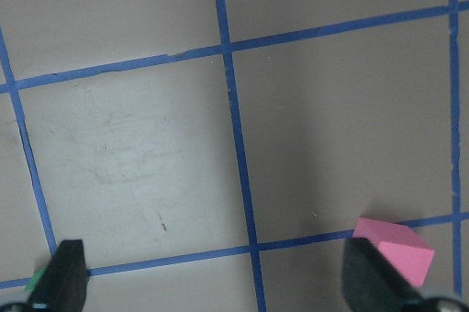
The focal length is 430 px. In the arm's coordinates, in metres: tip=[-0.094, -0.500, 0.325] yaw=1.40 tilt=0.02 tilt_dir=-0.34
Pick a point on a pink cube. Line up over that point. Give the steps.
Pink cube: at (400, 245)
Spot straight below the gripper: (200, 111)
Gap right in the picture ≈ 0.206 m
Gap up in the picture ≈ -0.133 m
Picture right, in the arm's axes = (cos(yaw), sin(yaw)) = (cos(1.40), sin(1.40)) = (0.170, 0.985)
Picture up, in the arm's axes = (-sin(yaw), cos(yaw)) = (-0.985, 0.170)
Move = gap right × picture right + gap up × picture up = 0.206 × (0.170, 0.985) + (-0.133) × (-0.985, 0.170) = (0.166, 0.180) m
Target = tip + move = (-0.094, -0.500) + (0.166, 0.180) = (0.072, -0.320) m
Distance to move = √(0.166² + 0.180²) = 0.245 m
Lined up before the move (within 0.02 m)? 0.245 ≥ 0.02, so no
